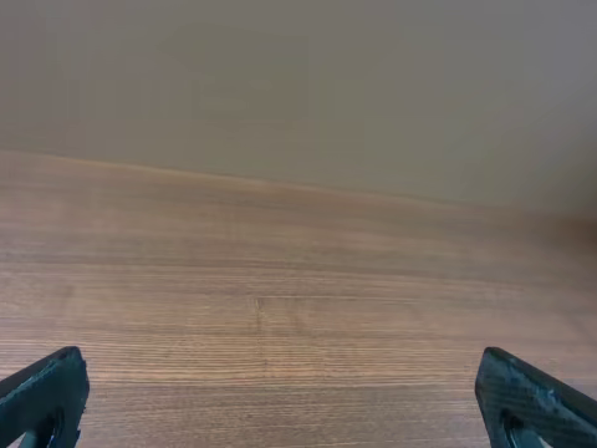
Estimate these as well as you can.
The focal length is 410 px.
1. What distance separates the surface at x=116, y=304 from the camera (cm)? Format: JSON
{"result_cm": 33.8}
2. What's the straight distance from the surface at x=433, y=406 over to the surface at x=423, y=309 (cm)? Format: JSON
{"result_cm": 12.5}
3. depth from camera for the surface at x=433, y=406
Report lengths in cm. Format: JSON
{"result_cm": 32.0}
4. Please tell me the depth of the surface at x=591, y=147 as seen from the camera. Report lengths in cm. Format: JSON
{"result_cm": 70.7}
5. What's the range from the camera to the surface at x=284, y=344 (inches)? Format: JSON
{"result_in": 13.5}
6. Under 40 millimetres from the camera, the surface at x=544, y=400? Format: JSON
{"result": false}
